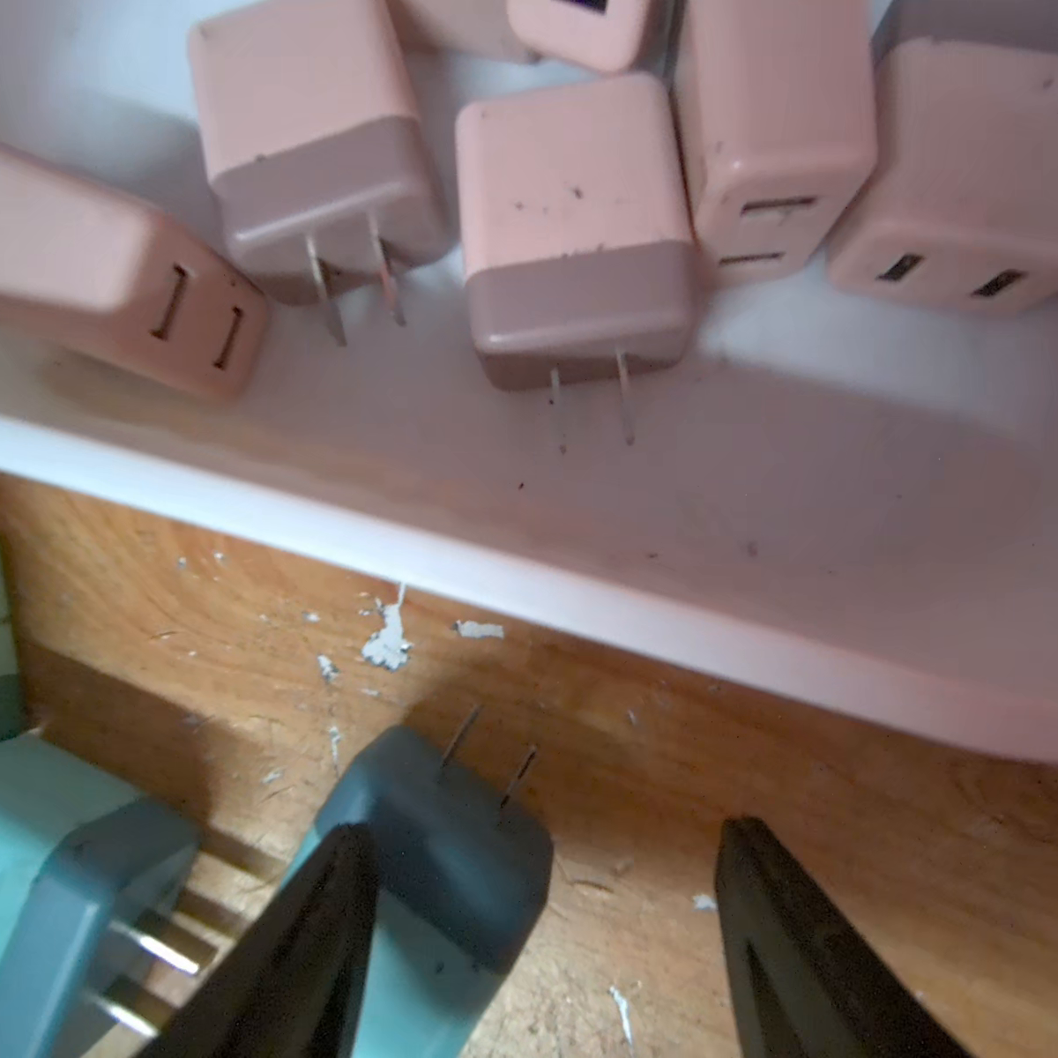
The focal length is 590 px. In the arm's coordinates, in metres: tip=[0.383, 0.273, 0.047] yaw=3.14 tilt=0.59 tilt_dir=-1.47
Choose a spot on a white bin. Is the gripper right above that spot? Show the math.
White bin: at (912, 479)
Where the gripper would land: (557, 793)
Gap right in the image ≈ 0.075 m
Gap up in the image ≈ 0.061 m
Image right, in the arm's axes = (cos(yaw), sin(yaw)) = (cos(3.14), sin(3.14)) = (-1.000, 0.002)
Image up, in the arm's axes = (-sin(yaw), cos(yaw)) = (-0.002, -1.000)
Move = gap right × image right + gap up × image up = 0.075 × (-1.000, 0.002) + 0.061 × (-0.002, -1.000) = (-0.075, -0.061) m
Target = tip + move = (0.383, 0.273) + (-0.075, -0.061) = (0.308, 0.212) m
Distance to move = √((-0.075)² + (-0.061)²) = 0.097 m
Lined up (within 0.02 m)? 0.097 ≥ 0.02, so no
